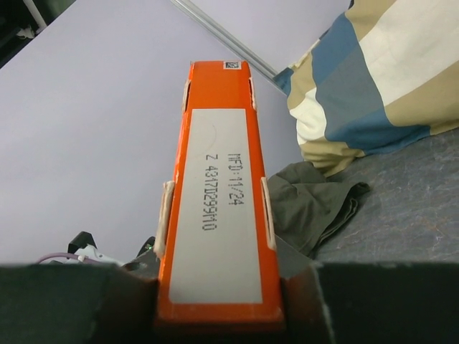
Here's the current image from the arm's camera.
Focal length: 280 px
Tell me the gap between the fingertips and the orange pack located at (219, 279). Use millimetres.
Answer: 86 mm.
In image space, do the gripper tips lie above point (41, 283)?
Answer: Yes.
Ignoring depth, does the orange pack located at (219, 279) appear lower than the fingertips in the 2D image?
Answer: Yes.
